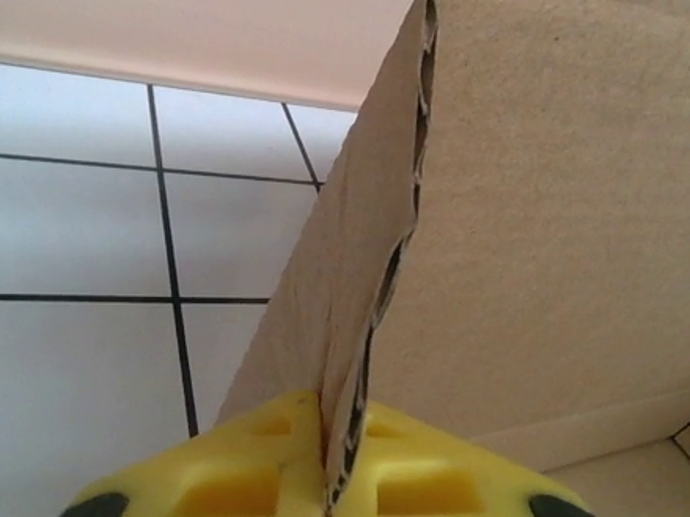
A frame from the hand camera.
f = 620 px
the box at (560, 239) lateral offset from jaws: Right by 57 mm
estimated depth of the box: 149 mm
